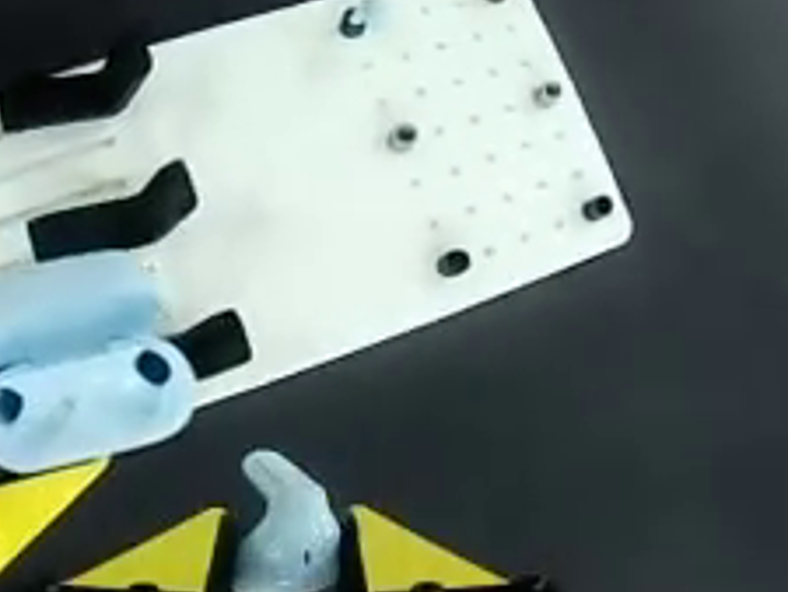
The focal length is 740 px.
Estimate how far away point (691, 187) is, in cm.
35.6
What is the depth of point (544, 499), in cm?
31.2
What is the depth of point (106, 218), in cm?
28.5
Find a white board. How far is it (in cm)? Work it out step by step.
Position in the image: (327, 222)
Edges: (229, 27), (334, 357)
Size in the image = √((334 − 229)² + (357 − 27)²) = 346 px
Physical size ≈ 15.7 cm
Distance from the camera = focal length × physical size ÷ size in the image = 740 × 15.7 ÷ 346 = 33.6 cm
